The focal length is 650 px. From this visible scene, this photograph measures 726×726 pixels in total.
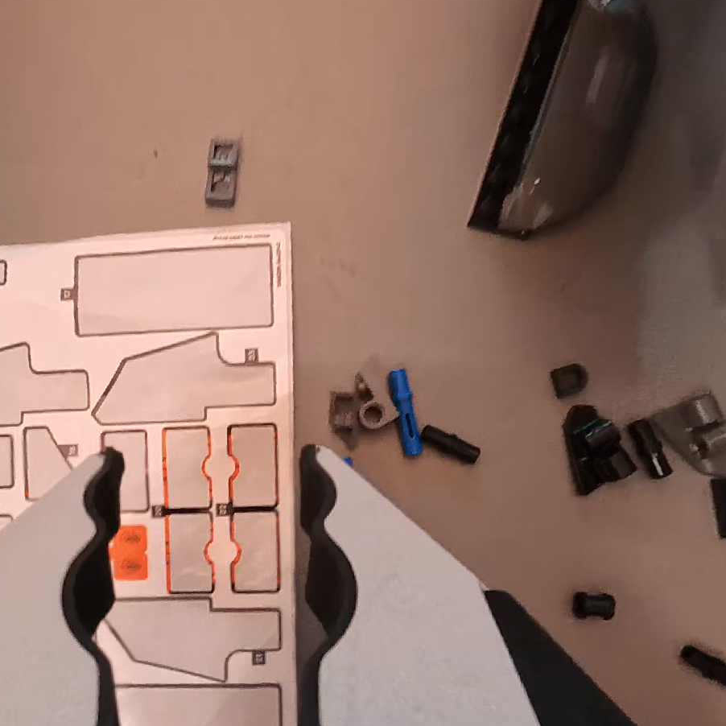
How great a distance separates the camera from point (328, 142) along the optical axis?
200 mm

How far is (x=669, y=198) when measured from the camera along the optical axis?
0.683 feet

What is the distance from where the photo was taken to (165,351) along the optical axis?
0.18m

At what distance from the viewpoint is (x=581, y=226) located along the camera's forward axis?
0.671 feet

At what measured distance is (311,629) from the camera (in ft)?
0.58

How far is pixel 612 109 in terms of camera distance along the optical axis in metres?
0.20

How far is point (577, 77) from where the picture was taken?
200 mm

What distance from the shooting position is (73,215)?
0.620 ft
